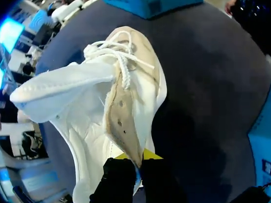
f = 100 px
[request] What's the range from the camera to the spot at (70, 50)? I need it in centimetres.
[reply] 33
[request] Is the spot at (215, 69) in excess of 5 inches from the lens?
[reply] Yes.
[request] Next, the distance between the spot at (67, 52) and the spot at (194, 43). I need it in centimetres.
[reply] 45
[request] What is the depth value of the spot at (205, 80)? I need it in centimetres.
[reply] 17
